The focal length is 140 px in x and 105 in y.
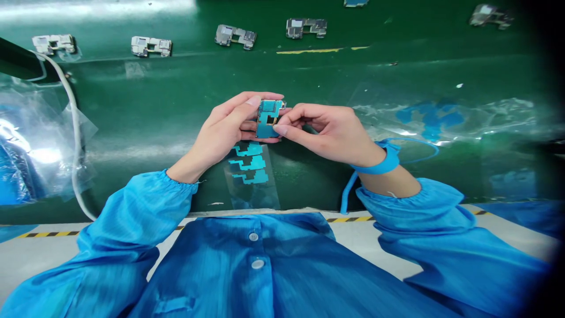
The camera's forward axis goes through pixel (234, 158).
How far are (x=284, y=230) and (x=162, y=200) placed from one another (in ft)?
0.886

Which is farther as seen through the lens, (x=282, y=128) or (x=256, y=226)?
(x=256, y=226)

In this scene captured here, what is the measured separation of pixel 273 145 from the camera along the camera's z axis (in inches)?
10.11

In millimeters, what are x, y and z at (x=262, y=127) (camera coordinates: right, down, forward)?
(40, -59, 198)

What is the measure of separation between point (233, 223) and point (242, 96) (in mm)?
360

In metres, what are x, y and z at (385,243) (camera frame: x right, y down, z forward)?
(0.289, 0.215, 0.263)

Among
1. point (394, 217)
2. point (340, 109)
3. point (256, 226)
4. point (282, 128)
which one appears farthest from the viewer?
point (256, 226)

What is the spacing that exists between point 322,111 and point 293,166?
137 millimetres

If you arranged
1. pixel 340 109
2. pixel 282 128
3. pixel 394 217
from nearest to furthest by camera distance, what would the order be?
pixel 340 109
pixel 282 128
pixel 394 217

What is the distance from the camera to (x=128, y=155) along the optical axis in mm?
261

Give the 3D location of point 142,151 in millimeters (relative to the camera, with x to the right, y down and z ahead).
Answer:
(-173, -18, 259)

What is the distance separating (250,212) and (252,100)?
25.9 cm

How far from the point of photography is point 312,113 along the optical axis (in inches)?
6.70

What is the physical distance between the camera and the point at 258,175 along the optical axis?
0.263 metres

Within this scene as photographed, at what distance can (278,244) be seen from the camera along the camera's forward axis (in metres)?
0.284

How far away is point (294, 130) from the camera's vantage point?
0.181 m

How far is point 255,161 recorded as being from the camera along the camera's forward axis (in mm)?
260

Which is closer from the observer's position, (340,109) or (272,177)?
(340,109)

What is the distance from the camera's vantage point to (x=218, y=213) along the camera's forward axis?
273 mm

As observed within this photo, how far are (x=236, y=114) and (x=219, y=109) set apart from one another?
0.030m

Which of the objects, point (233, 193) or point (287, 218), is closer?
point (233, 193)

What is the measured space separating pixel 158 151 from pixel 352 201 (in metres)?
0.391

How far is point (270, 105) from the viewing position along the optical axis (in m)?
0.186
